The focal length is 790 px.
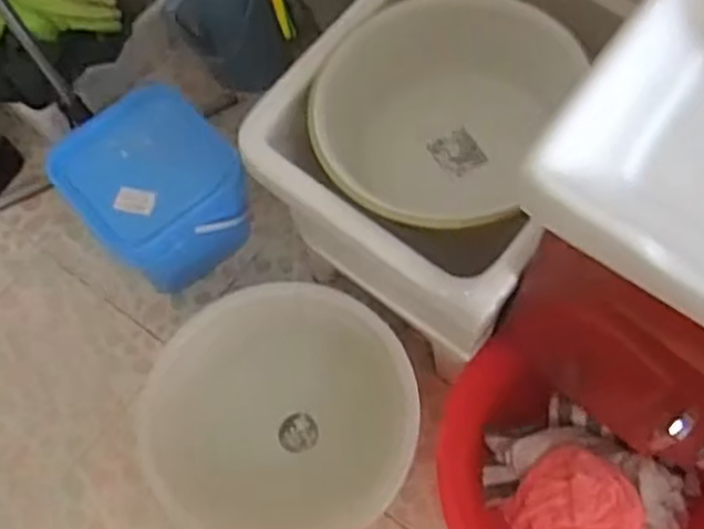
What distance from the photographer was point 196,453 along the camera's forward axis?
49.51 inches

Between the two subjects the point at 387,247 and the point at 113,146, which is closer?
the point at 387,247

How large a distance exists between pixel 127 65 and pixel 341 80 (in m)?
0.665

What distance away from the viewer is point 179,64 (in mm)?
1551

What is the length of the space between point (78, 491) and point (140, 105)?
0.617 m

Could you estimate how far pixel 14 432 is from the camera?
136.3 cm

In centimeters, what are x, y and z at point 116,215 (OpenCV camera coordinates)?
(-35.0, -7.4, 122.0)

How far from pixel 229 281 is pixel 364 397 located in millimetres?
352

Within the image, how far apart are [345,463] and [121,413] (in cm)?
38.7

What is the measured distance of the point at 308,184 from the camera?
96.2 centimetres

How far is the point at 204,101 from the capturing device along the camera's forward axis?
1579mm

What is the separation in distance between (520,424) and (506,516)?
0.141m

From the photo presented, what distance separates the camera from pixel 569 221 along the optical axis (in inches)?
22.95

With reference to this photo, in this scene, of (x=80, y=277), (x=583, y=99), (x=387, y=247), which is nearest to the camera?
(x=583, y=99)

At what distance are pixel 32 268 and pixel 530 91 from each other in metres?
0.931

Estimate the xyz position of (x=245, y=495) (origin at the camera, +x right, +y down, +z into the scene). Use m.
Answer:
(-0.164, 0.359, 1.267)

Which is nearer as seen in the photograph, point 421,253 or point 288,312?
point 421,253

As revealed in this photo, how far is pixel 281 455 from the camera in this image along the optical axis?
50.18 inches

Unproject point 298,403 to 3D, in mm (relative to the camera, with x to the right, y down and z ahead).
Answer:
(-83, 218, 1265)

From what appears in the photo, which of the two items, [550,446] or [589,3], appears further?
[550,446]

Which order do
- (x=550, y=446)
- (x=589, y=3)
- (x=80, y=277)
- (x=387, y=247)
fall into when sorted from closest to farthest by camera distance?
(x=387, y=247) → (x=589, y=3) → (x=550, y=446) → (x=80, y=277)

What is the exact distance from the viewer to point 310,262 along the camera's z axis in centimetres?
138.8

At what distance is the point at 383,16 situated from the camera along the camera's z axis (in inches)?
39.38
